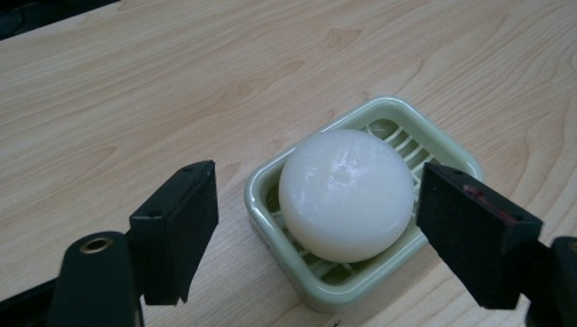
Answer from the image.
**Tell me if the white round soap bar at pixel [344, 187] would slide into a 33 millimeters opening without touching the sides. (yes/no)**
No

